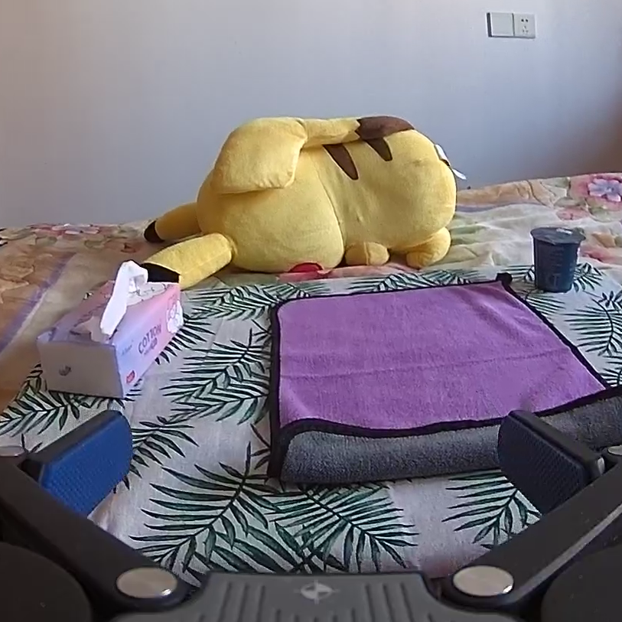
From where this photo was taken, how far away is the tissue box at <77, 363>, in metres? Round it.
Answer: 0.48 metres.
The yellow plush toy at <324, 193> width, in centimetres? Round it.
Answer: 21 centimetres.
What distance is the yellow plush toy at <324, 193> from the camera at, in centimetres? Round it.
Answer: 82 centimetres.
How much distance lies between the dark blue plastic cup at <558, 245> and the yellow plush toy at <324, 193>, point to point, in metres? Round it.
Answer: 0.34 metres.
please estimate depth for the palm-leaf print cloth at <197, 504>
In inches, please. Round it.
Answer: 14 inches.
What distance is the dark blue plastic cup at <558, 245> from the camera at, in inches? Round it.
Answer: 25 inches.
